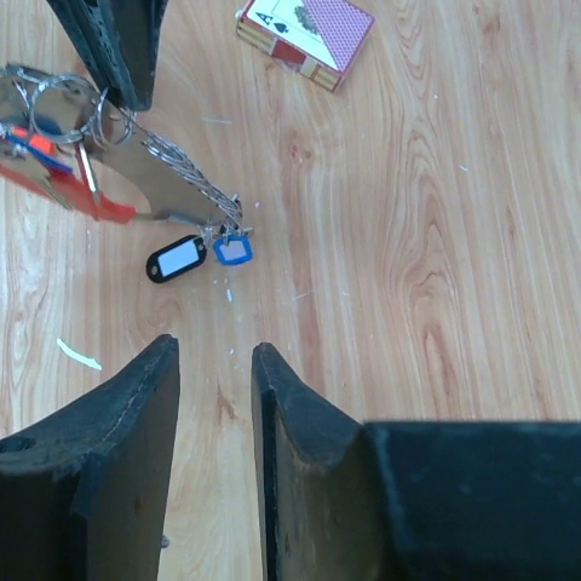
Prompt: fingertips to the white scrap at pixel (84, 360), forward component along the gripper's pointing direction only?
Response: 95 millimetres

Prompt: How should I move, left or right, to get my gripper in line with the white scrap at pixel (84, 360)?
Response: left

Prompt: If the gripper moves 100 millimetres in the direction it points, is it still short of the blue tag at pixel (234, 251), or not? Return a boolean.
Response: true

